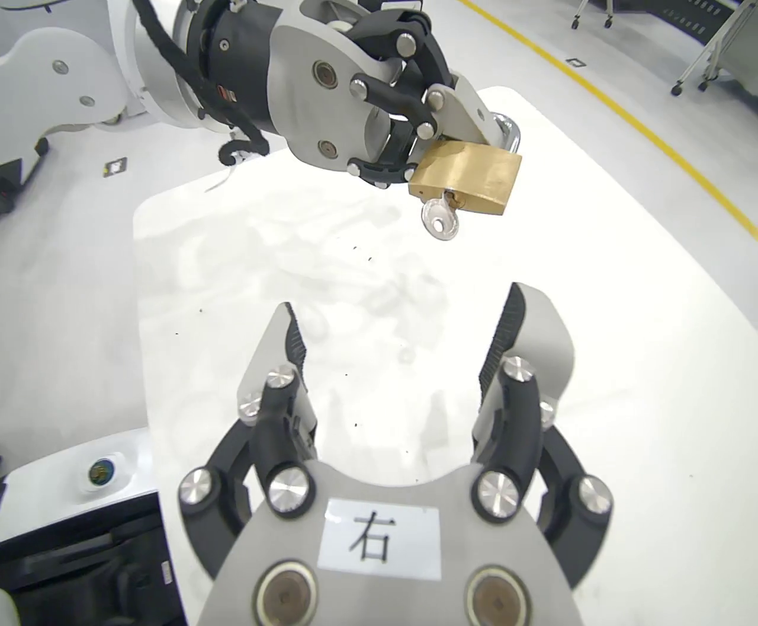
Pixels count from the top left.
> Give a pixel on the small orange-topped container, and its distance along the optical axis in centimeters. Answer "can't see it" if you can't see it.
can't see it
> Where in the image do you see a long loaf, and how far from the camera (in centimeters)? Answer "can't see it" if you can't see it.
can't see it
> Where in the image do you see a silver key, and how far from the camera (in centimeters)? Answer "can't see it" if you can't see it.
(440,220), 13.2 centimetres
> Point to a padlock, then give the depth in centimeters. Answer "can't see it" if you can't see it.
(467,176), 12.7 centimetres
